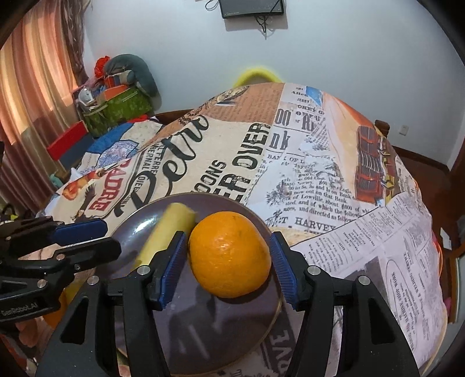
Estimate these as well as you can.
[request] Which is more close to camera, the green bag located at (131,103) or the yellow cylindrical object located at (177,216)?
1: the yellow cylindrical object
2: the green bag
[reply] 1
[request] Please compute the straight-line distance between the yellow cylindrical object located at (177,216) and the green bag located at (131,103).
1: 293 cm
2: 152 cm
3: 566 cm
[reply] 2
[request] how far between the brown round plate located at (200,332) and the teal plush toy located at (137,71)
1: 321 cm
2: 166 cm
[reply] 2
